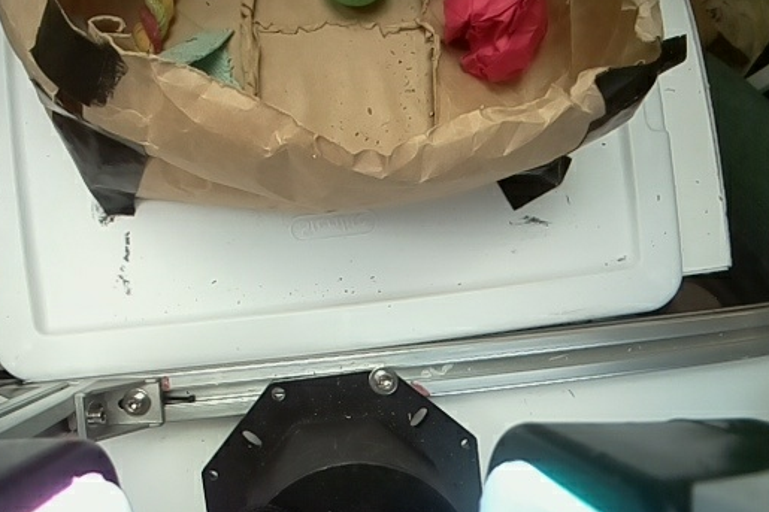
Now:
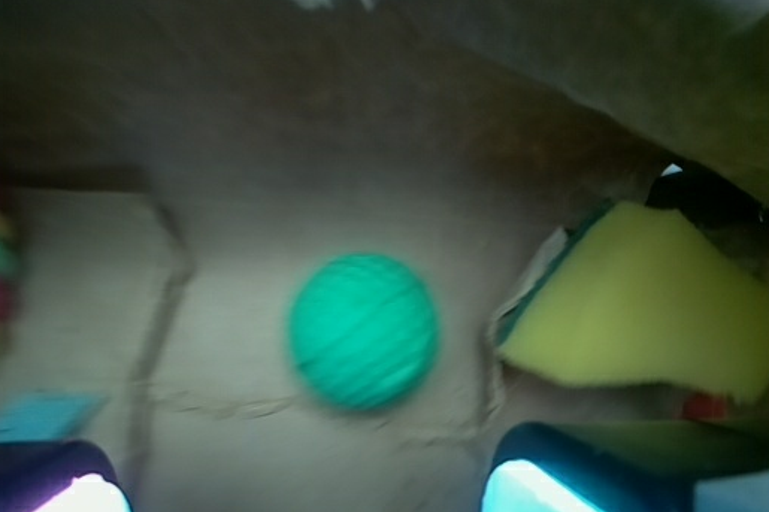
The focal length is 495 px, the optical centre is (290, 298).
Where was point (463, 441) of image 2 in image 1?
[416, 26]
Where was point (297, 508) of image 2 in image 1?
[338, 69]
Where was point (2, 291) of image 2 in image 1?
out of view
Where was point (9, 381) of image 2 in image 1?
[183, 31]
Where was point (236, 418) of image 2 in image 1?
[301, 34]
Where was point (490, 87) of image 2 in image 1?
out of view
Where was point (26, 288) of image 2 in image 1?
out of view
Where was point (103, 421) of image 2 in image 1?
[233, 45]
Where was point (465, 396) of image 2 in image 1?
[414, 7]
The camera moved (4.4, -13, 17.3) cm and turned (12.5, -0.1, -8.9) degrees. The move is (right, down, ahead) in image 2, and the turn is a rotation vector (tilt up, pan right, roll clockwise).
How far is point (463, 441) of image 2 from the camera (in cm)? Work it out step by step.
Match in image 1: (416, 26)
Lens distortion: too large to triangulate
Depth ~ 15.4 cm
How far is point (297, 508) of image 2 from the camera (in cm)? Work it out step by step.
Match in image 1: (338, 69)
Lens distortion: small
Without the rotation = (338, 69) rotated by (-12.5, 0.1, 8.9) degrees = (360, 199)
Disparity in y = 199 - 508 = -309 px
Pixels from centre = 199 - 298 = -99 px
Depth = (focal length * move down - pixels from centre * move ahead) / disparity = (495 * (-13) - (-99) * 17.3) / (-309) = (-6435 - (-1712.7)) / (-309) = -4722.3 / (-309) = 15.3 cm
